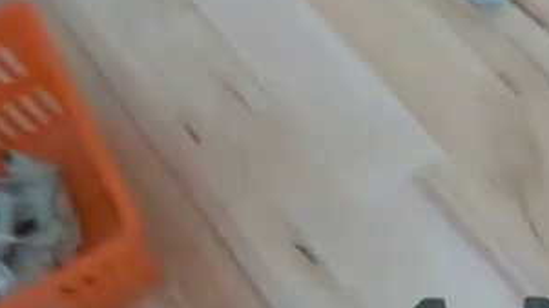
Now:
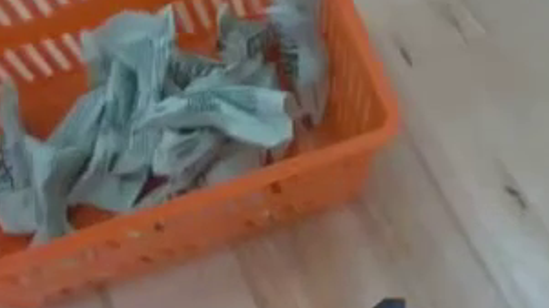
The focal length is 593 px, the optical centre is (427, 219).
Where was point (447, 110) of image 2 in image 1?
[237, 182]
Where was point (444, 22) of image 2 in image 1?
[228, 97]
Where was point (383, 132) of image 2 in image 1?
[122, 237]
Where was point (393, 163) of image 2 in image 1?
[189, 242]
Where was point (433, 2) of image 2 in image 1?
[217, 80]
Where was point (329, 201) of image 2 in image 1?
[125, 292]
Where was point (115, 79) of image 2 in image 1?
out of view
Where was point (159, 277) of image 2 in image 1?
out of view
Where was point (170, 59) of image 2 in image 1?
out of view
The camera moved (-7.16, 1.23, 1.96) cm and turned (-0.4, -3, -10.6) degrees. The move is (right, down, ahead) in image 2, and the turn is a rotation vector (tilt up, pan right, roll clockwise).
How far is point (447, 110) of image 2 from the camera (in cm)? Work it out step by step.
Match in image 1: (237, 182)
Lens distortion: small
Without the rotation = (237, 182) rotated by (0.4, 3, 10.6) degrees = (281, 147)
Parallax in x = 281 - 447 = -166 px
Pixels from centre = 281 - 427 = -146 px
Depth = (focal length · move right - pixels from centre · move ahead) / parallax = (593 · (-7.16) - (-146) · 1.96) / (-166) = (-4245.88 - (-286.16)) / (-166) = -3959.72 / (-166) = 23.9 cm
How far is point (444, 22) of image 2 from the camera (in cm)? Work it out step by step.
Match in image 1: (228, 97)
Lens distortion: small
Without the rotation = (228, 97) rotated by (0.4, 3, 10.6) degrees = (287, 63)
Parallax in x = 287 - 444 = -157 px
Pixels from centre = 287 - 427 = -140 px
Depth = (focal length · move right - pixels from centre · move ahead) / parallax = (593 · (-7.16) - (-140) · 1.96) / (-157) = (-4245.88 - (-274.4)) / (-157) = -3971.48 / (-157) = 25.3 cm
